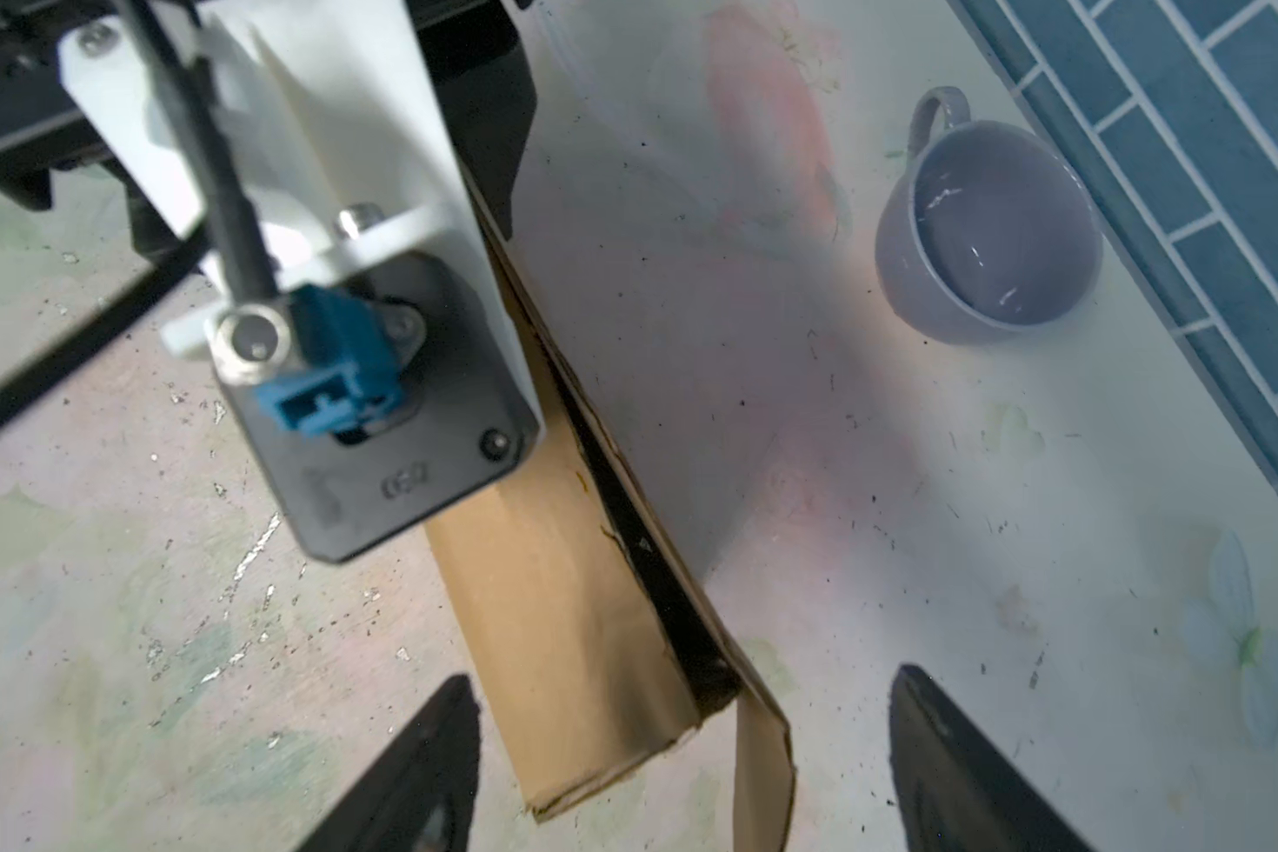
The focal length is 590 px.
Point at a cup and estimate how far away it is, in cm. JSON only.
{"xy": [988, 237], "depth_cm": 39.0}
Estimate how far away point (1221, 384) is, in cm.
43.8
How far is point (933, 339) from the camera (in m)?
0.393
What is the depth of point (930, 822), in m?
0.079
